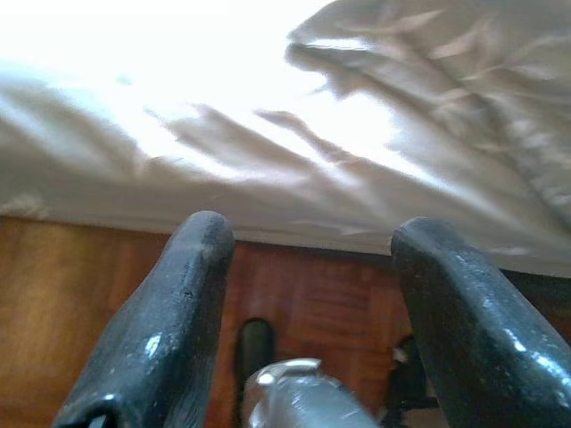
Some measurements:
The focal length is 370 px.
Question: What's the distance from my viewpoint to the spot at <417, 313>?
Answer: 8.8 cm.

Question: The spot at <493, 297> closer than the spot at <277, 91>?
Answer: Yes.

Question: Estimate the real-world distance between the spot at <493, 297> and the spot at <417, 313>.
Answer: 2.7 cm.

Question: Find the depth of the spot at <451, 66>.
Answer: 25.6 cm.

